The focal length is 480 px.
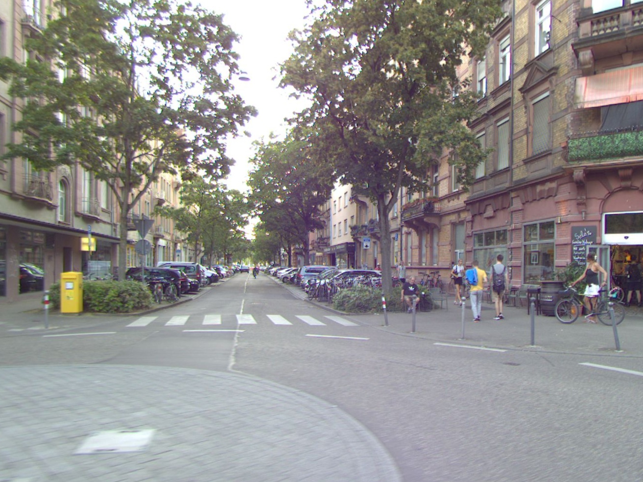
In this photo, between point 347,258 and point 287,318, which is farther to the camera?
point 347,258

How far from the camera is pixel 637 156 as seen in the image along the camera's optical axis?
44.6 feet

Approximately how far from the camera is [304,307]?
18527 mm

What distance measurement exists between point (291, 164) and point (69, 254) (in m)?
20.4

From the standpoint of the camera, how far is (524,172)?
1786 cm

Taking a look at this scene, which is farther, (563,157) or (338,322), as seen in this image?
(563,157)

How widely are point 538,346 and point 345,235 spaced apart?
43833 mm

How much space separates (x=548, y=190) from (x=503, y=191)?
3053 millimetres

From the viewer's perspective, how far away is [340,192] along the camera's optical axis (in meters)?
56.3

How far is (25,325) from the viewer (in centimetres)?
1217

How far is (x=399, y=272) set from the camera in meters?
26.9

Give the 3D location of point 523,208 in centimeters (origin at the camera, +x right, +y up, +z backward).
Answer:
(767, 119, -1811)

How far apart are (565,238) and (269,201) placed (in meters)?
30.2

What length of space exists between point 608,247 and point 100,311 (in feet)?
59.6

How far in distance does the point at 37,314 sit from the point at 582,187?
671 inches

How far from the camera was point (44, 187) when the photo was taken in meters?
23.1

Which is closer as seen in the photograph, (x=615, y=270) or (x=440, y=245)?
(x=615, y=270)

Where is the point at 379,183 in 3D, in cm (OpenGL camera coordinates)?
(234, 217, -1920)

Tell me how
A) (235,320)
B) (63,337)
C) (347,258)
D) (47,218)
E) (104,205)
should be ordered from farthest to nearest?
1. (347,258)
2. (104,205)
3. (47,218)
4. (235,320)
5. (63,337)

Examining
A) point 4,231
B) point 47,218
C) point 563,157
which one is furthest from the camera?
point 47,218

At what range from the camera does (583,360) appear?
782 cm

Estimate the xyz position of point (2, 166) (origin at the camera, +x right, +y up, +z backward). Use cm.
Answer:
(-1259, 283, -1964)

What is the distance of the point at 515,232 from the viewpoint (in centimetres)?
1841
